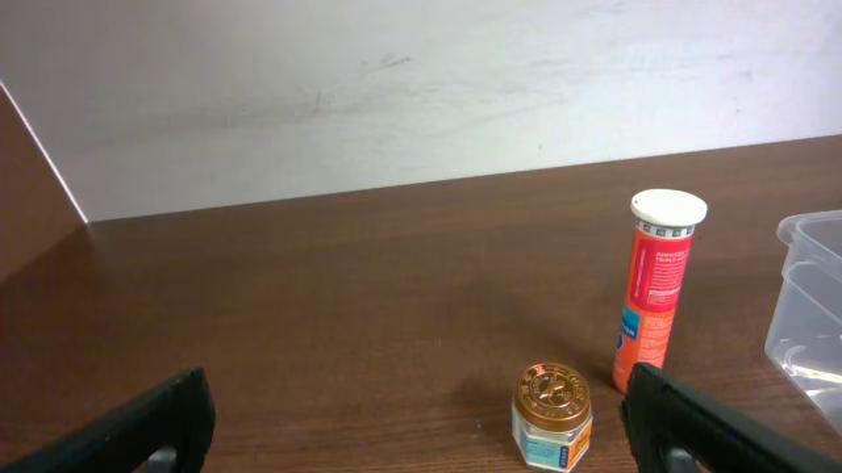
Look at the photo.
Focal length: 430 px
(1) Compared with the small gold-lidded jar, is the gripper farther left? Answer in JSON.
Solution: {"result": true}
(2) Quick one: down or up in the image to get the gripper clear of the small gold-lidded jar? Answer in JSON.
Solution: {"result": "up"}
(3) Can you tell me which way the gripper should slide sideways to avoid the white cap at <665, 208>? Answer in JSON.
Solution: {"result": "left"}
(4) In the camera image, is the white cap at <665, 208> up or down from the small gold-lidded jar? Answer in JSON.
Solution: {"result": "up"}
